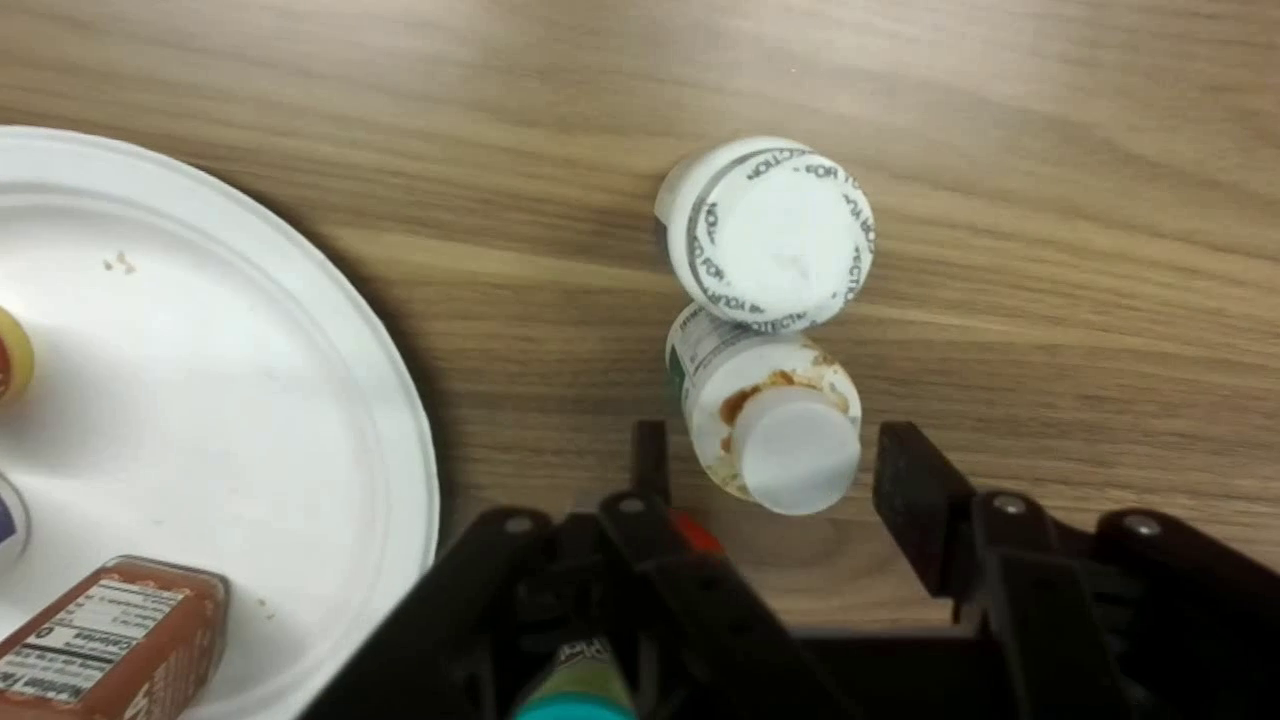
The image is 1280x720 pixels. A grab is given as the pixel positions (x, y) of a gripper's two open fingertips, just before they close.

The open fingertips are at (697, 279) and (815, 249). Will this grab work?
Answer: No

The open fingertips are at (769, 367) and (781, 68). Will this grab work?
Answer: Yes

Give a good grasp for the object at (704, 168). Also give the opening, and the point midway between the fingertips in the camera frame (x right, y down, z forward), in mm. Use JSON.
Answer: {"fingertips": [[703, 343], [799, 106]], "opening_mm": 63, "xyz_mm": [27, -34, 186]}

